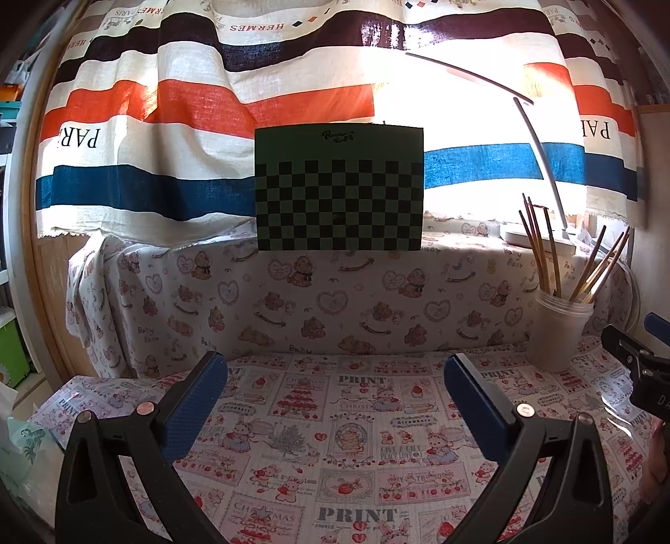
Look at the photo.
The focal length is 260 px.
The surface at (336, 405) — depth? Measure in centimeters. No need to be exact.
24
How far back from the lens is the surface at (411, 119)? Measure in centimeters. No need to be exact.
35
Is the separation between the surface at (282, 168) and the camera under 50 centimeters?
Yes
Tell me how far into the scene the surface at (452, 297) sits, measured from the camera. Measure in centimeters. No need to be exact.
30
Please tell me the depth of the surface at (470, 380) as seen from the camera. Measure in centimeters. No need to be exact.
8
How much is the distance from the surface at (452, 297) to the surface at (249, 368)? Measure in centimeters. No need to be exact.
27
